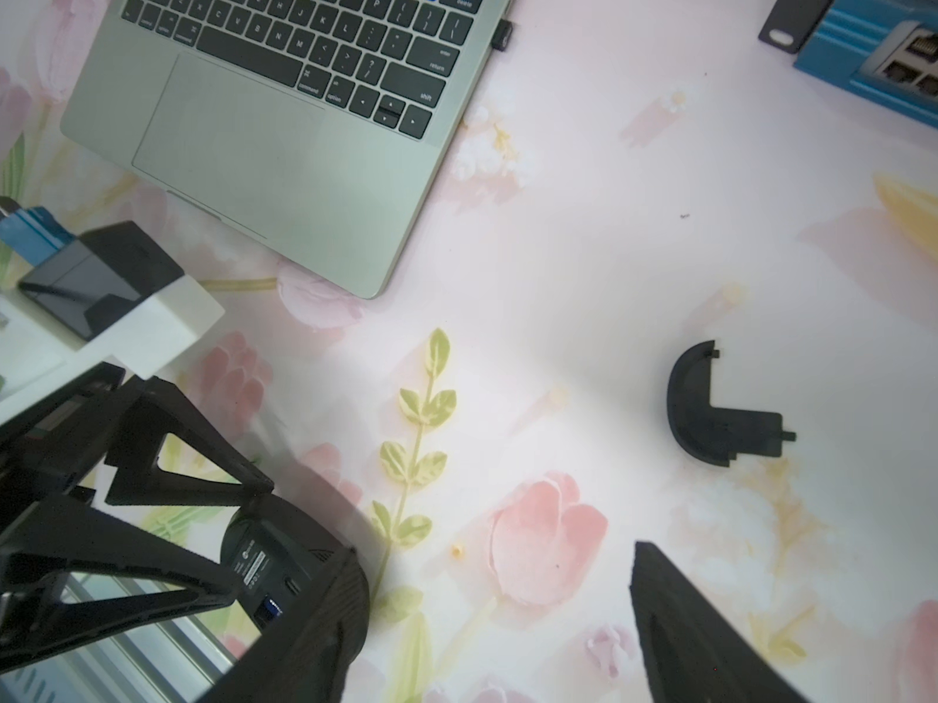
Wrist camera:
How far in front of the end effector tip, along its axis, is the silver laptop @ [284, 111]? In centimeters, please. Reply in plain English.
The remaining forward travel before the fingers are even with the silver laptop @ [284, 111] is 23.1 cm.
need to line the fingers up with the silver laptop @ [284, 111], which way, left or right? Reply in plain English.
With the gripper as reference, the silver laptop @ [284, 111] sits to the left.
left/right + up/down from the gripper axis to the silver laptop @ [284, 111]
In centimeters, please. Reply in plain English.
In the gripper's frame, pointing the fingers straight at the silver laptop @ [284, 111] calls for a shift of 13.9 cm to the left and 10.0 cm up.
